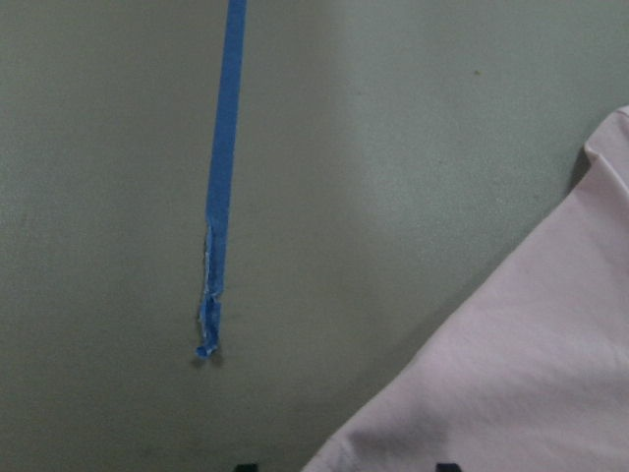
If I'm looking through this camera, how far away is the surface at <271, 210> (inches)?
Approximately 7.6in
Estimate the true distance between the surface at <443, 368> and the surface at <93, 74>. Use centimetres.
Approximately 20.9cm
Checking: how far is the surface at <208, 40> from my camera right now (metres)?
Approximately 0.234m
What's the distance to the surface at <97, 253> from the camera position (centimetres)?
Approximately 18.5cm
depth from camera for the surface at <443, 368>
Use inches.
Approximately 6.5in
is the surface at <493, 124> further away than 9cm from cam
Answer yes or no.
Yes
